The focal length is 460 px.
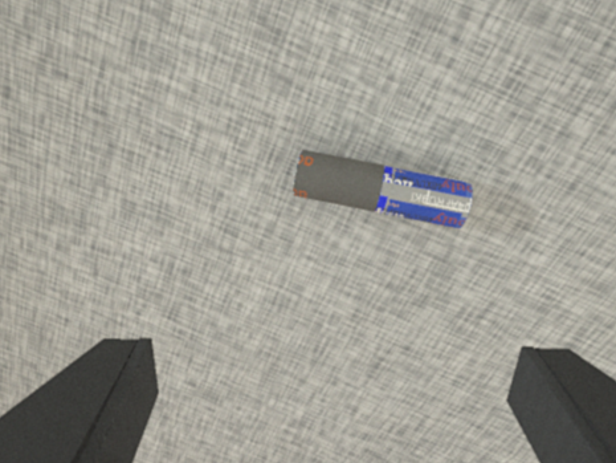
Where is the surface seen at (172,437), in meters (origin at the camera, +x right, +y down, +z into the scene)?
(-0.082, 0.124, 0.277)

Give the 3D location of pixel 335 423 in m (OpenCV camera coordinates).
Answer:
(0.015, 0.105, 0.252)

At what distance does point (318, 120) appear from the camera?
178 mm

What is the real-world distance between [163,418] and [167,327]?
70mm

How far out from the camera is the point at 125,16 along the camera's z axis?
0.170 metres

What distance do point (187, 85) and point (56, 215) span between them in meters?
0.095

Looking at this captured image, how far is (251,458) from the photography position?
0.905 feet

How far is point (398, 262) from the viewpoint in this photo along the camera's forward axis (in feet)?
0.662

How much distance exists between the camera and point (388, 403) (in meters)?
0.240

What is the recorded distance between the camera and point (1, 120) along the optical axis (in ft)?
0.646

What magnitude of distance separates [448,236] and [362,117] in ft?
0.203

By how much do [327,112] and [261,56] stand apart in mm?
32

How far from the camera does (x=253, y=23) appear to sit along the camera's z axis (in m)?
0.165

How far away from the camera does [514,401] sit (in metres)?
0.087
